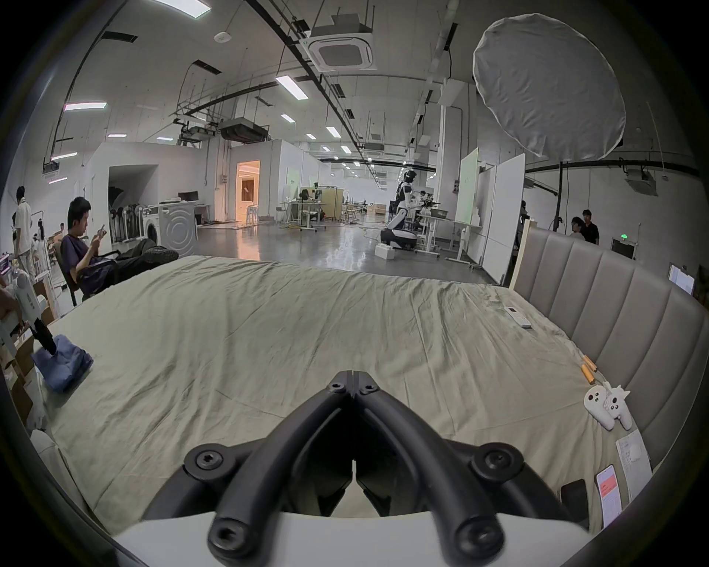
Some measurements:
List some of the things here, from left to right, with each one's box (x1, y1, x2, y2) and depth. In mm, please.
1. white humanoid robot: [380, 170, 422, 250]; 3839 mm
2. white partition board: [455, 148, 479, 223]; 3300 mm
3. white partition board: [466, 167, 496, 264]; 3497 mm
4. white partition board: [482, 154, 525, 284]; 2188 mm

